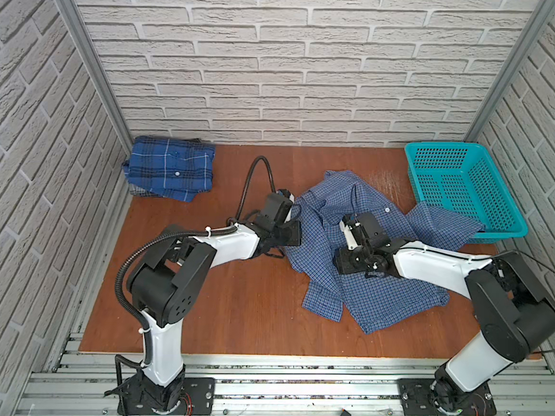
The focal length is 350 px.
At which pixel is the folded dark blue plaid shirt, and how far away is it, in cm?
(152, 166), 105.3 cm
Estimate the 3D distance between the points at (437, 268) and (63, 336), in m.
0.894
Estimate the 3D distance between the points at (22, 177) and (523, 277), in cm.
94.1
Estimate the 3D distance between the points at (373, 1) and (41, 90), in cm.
83.3
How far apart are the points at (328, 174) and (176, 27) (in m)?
0.615
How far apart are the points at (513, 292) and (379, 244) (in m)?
0.243
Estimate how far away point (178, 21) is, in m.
0.928
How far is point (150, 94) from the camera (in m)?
1.106
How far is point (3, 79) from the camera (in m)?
0.678
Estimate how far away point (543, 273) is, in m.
0.898
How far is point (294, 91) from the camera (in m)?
1.105
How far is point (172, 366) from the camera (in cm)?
63.1
